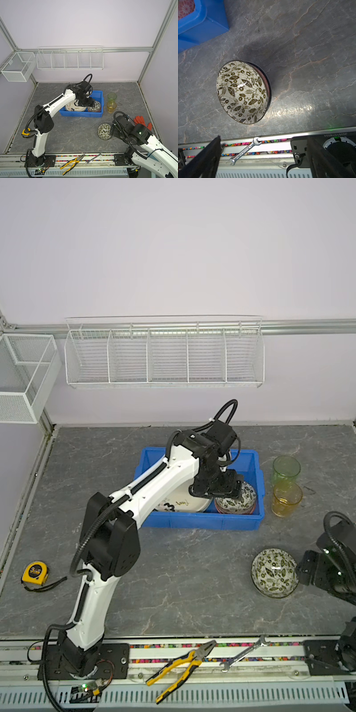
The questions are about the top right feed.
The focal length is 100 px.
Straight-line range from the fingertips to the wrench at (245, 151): 24 centimeters.
